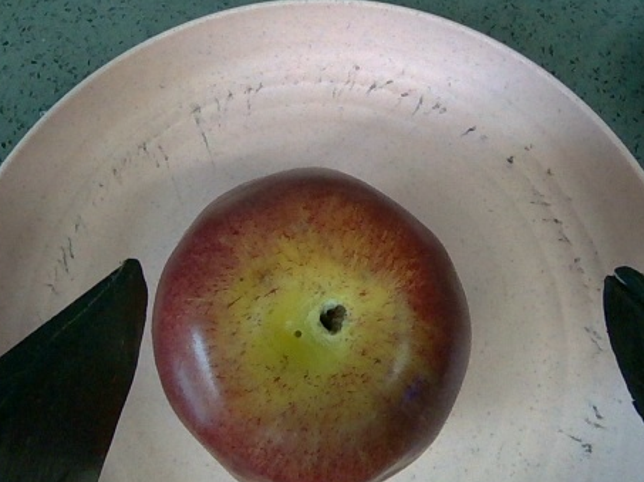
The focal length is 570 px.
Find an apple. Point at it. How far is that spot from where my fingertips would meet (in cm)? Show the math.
Where the fingertips would meet: at (368, 284), depth ~ 10.2 cm
Apple: at (312, 327), depth ~ 11.5 cm
Ahead = object depth - fingertip depth = 11.5 - 10.2 = 1.3 cm
Right of the fingertips ~ -1.0 cm
Down from the fingertips ~ 1.2 cm
Straight-line distance = sqrt(ahead**2 + right**2 + down**2) = sqrt(1.3**2 + (-1.0)**2 + 1.2**2) = 2.0 cm
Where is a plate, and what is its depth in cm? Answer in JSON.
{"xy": [391, 95], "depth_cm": 22.0}
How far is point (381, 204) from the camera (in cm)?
13.1
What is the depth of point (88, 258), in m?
0.194
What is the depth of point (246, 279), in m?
0.116
